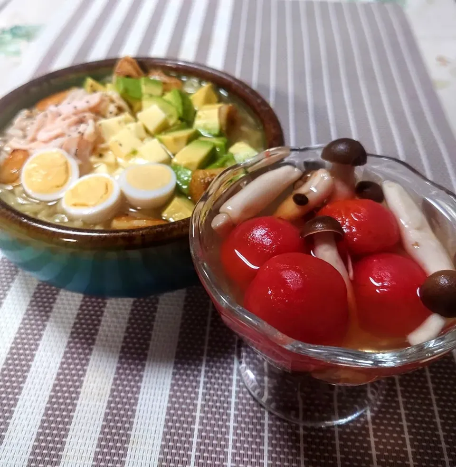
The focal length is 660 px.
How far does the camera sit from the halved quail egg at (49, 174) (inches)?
10.0 in
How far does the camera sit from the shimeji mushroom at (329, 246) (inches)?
7.7 in
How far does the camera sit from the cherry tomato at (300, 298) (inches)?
7.0 in
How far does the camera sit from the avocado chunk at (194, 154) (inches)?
10.2 in
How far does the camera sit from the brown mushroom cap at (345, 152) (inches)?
8.3 in
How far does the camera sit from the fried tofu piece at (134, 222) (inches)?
9.2 in
